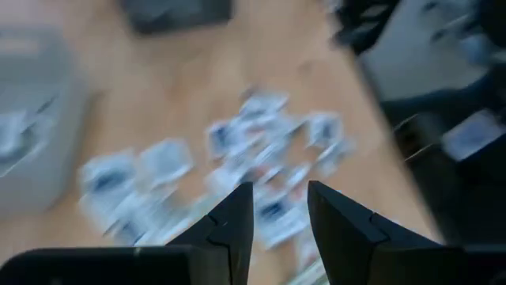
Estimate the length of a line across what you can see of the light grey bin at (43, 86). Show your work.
Actual size ~ 19.7 cm
Opposite edges: (44, 29), (44, 210)
Size in pixels = 210 - 29 = 181 px
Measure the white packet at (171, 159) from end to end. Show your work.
Actual size ~ 5.2 cm
Opposite edges: (146, 170), (189, 152)
Size in pixels = sqrt((189 - 146)**2 + (170 - 152)**2) = 47 px
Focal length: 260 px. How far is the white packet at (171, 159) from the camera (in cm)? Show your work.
Depth = focal length * actual size / size in pixels = 260 * 5.2 / 47 = 28.8 cm
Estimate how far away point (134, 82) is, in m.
0.357
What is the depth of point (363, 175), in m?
0.309
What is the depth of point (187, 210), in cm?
27.0
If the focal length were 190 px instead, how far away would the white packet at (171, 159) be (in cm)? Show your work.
Depth = focal length * actual size / size in pixels = 190 * 5.2 / 47 = 21.0 cm
